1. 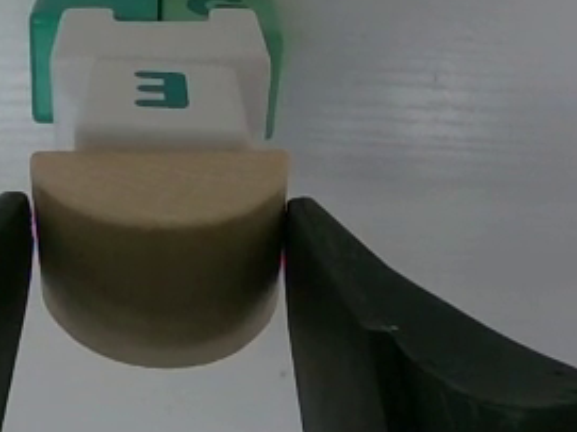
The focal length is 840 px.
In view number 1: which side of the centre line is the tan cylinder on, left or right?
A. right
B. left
B
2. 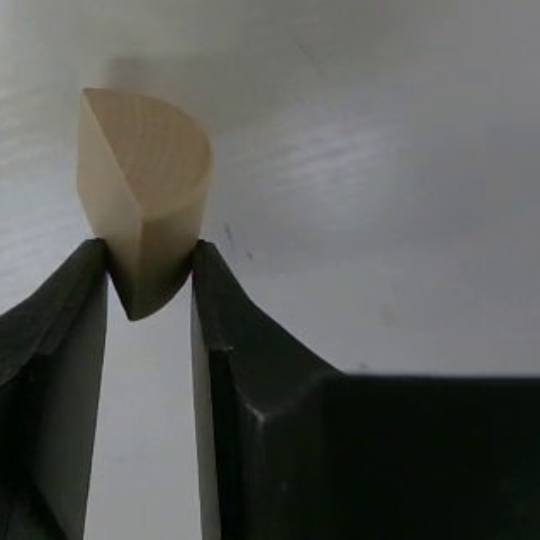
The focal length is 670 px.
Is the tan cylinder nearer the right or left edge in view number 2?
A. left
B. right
A
